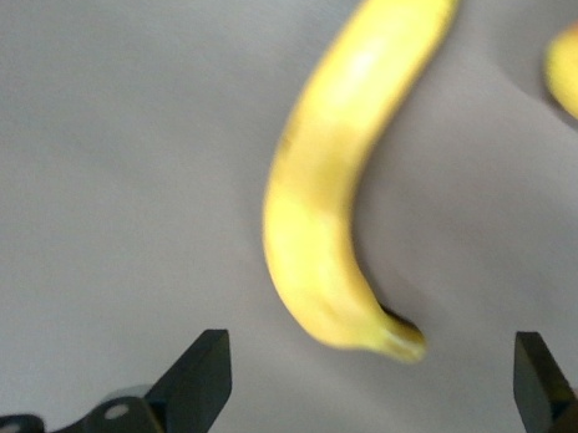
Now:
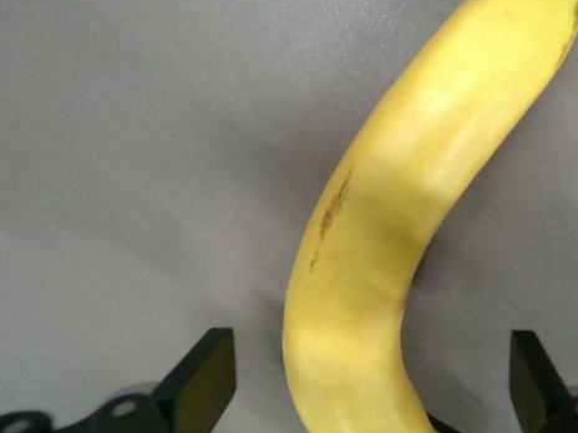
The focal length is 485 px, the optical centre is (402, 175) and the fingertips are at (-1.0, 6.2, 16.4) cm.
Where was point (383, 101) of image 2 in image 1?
[318, 67]
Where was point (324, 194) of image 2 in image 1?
[284, 131]
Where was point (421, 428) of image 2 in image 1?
[370, 306]
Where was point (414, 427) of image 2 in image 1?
[364, 304]
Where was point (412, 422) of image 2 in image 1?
[363, 301]
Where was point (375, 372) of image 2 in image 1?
[327, 254]
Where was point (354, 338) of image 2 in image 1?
[312, 229]
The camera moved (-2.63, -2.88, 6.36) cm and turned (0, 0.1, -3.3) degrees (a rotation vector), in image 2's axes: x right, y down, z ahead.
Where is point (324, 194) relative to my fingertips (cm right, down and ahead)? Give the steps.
In image 1: (284, 131)
Lens distortion: small
Corrected for the turn = (284, 131) rotated by (0, -0.1, 3.3) degrees = (286, 124)
Disparity in y = 124 − 194 = -70 px
Pixels from centre = 124 − 175 = -51 px
Depth = (focal length × move down − pixels from centre × move ahead) ÷ disparity = (485 × (-2.88) − (-51) × 6.36) ÷ (-70) = (-1396.8 − (-324.36)) ÷ (-70) = -1072.44 ÷ (-70) = 15.3 cm
Right of the camera = (x − centre x) × depth ÷ focal length = (324 − 402) × 15.3 ÷ 485 = -2.5 cm
Down from the camera = (y − centre y) × depth ÷ focal length = (194 − 175) × 15.3 ÷ 485 = 0.6 cm
From the fingertips = (right, down, depth) − fingertips = (-2.5, 0.6, 15.3) − (-1.0, 6.2, 16.4) = (-1.5, -5.6, -1.1) cm
If I closed now, would that point be between the fingertips? no
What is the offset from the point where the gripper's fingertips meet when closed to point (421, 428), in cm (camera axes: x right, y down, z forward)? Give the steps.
In image 1: (370, 306)
Lens distortion: small
Corrected for the turn = (370, 306) rotated by (0, -0.1, 3.3) degrees = (362, 304)
Disparity in y = 304 − 428 = -124 px
Pixels from centre = 304 − 175 = 129 px
Depth = (focal length × move down − pixels from centre × move ahead) ÷ disparity = (485 × (-2.88) − 129 × 6.36) ÷ (-124) = (-1396.8 − 820.44) ÷ (-124) = -2217.24 ÷ (-124) = 17.9 cm
Right of the camera = (x − centre x) × depth ÷ focal length = (421 − 402) × 17.9 ÷ 485 = 0.7 cm
Down from the camera = (y − centre y) × depth ÷ focal length = (428 − 175) × 17.9 ÷ 485 = 9.3 cm
From the fingertips = (right, down, depth) − fingertips = (0.7, 9.3, 17.9) − (-1.0, 6.2, 16.4) = (1.7, 3.1, 1.5) cm
If I closed now, would that point be between the fingertips? no
